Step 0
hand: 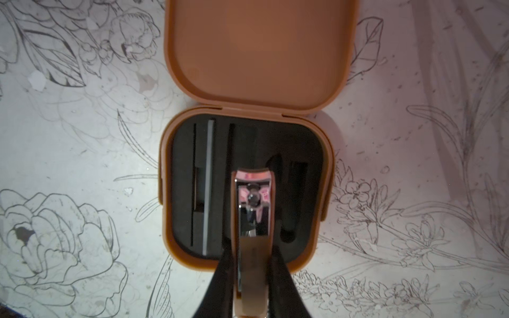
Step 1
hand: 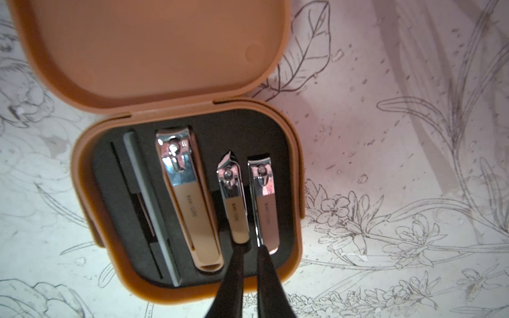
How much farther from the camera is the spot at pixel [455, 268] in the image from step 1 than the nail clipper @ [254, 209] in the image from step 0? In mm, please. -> 61 mm
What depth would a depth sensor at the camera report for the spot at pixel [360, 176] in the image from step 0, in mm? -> 133 mm
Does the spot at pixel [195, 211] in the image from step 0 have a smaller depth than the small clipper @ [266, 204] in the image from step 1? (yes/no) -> No
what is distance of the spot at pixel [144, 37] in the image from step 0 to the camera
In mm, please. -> 114 mm
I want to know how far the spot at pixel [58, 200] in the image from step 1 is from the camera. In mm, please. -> 106 mm
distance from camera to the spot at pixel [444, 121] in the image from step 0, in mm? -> 126 mm
